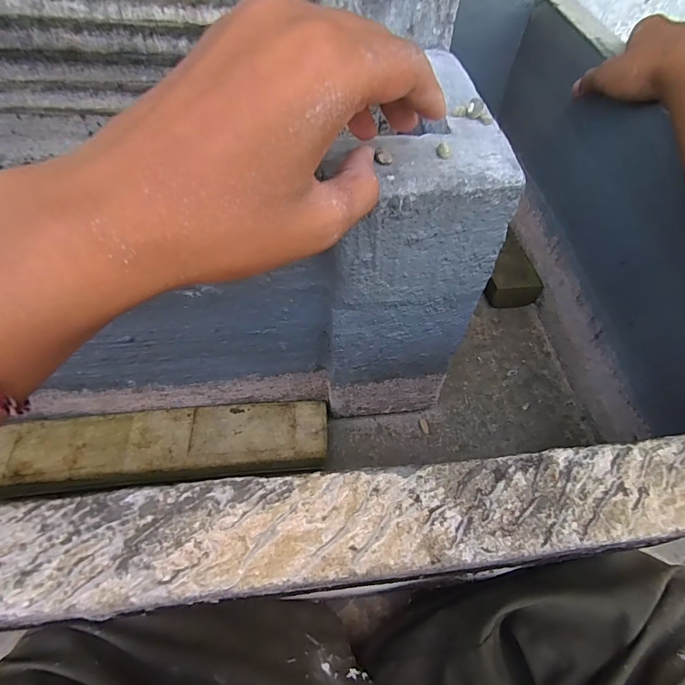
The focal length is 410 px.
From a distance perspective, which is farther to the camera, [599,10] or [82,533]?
[599,10]

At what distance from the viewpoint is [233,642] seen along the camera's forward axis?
1.157ft

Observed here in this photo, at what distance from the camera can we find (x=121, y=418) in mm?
357

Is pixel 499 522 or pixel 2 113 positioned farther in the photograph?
pixel 2 113

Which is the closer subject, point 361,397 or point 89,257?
point 89,257

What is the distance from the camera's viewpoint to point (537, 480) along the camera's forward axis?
144mm

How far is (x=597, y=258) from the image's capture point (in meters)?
0.392

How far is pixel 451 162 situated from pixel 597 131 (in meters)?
0.291

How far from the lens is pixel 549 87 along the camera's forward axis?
46.1cm

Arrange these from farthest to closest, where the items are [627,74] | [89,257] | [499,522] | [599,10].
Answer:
1. [599,10]
2. [627,74]
3. [499,522]
4. [89,257]

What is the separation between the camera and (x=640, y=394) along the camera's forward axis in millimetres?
339

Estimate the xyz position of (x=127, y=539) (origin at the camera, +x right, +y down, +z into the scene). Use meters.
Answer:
(-0.068, 0.063, 0.131)

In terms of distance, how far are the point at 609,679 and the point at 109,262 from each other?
1.602 ft

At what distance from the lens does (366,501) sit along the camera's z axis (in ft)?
0.454

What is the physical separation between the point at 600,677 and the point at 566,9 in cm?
66.6

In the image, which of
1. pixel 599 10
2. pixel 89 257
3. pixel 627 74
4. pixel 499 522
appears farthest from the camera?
pixel 599 10

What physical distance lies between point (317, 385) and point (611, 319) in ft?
0.918

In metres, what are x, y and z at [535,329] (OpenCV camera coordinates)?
(0.229, -0.015, 0.471)

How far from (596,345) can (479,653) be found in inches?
12.18

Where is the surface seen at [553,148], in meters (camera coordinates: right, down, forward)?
(0.241, -0.219, 0.458)

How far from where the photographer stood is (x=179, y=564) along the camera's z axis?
126 mm

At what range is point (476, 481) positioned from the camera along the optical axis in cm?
14.4

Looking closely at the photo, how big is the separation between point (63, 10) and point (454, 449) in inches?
17.27
